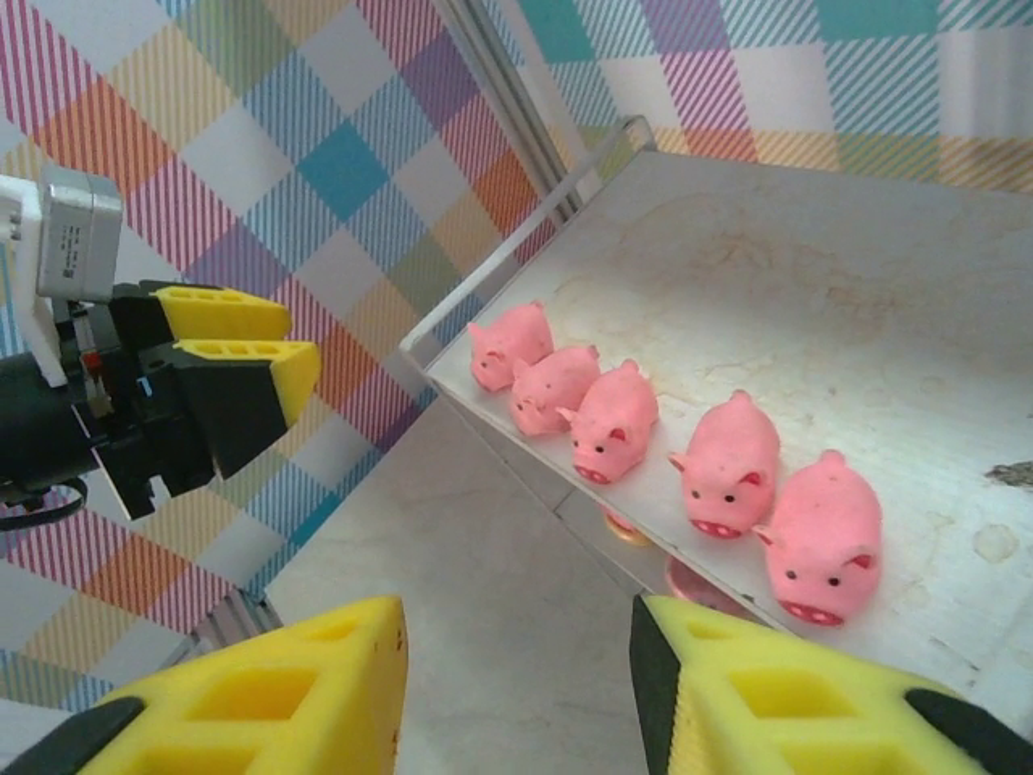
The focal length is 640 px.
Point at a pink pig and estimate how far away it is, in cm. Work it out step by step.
Pixel: (823, 536)
Edges: (773, 585), (877, 500)
Apparent span = sqrt((877 - 773)**2 + (585 - 500)**2) = 134 px
Real span ~ 3.9 cm
Depth = focal length * real span / apparent span = 640 * 3.9 / 134 = 18.6 cm
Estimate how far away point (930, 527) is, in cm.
19.2
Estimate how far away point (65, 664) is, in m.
0.74
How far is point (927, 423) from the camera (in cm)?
21.2
